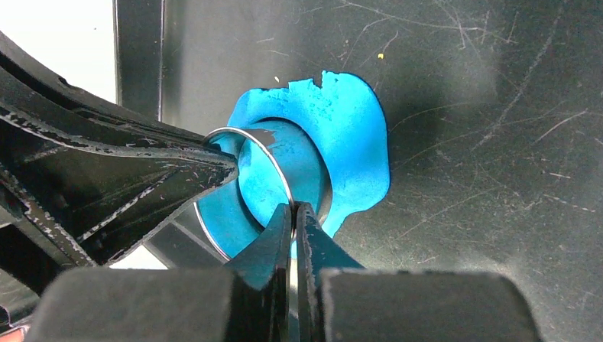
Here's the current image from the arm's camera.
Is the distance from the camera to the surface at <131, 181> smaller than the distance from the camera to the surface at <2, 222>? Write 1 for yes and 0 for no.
0
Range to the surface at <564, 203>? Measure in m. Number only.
0.112
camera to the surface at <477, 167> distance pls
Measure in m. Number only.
0.125
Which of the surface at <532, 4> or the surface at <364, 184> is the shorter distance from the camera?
surface at <532, 4>
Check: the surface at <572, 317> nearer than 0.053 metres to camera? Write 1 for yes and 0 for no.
0
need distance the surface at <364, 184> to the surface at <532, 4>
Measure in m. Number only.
0.090
